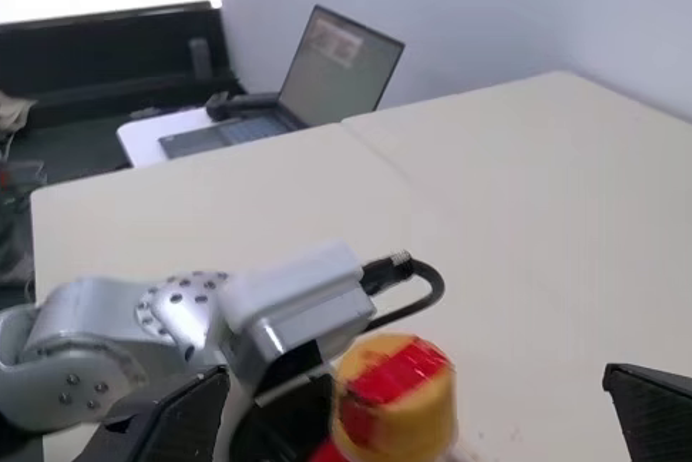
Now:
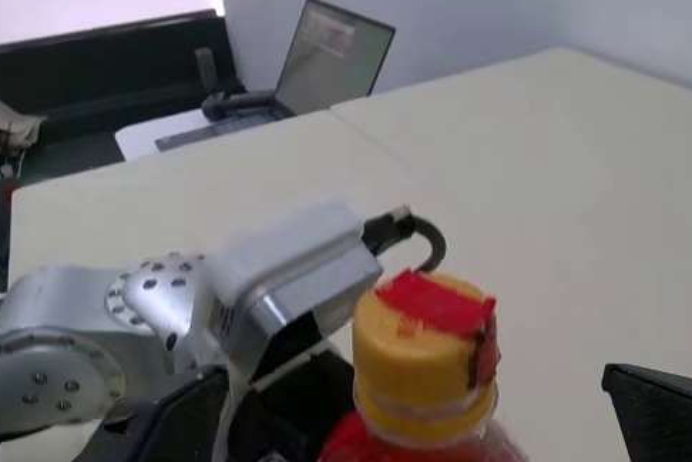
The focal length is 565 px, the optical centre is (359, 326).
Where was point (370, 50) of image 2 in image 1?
[378, 64]
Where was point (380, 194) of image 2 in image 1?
[389, 213]
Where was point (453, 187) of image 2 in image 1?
[458, 209]
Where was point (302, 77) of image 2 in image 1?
[305, 82]
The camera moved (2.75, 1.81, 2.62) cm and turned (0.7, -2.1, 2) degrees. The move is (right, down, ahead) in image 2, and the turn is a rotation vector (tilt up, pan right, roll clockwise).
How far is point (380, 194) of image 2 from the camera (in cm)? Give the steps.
In image 1: (389, 213)
Lens distortion: small
Corrected for the turn = (389, 213) rotated by (-0.7, 2.1, -2) degrees = (406, 219)
Parallax in x = 406 − 380 = 26 px
Pixels from centre = 406 − 359 = 47 px
Depth = (focal length × move right − pixels from centre × move ahead) ÷ parallax = (565 × 2.75 − 47 × 2.62) ÷ 26 = (1553.75 − 123.14) ÷ 26 = 1430.61 ÷ 26 = 55.0 cm
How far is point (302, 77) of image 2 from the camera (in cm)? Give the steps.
In image 1: (305, 82)
Lens distortion: small
Corrected for the turn = (305, 82) rotated by (-0.7, 2.1, -2) degrees = (318, 93)
Parallax in x = 318 − 302 = 16 px
Pixels from centre = 318 − 359 = -41 px
Depth = (focal length × move right − pixels from centre × move ahead) ÷ parallax = (565 × 2.75 − (-41) × 2.62) ÷ 16 = (1553.75 − (-107.42)) ÷ 16 = 1661.17 ÷ 16 = 103.8 cm
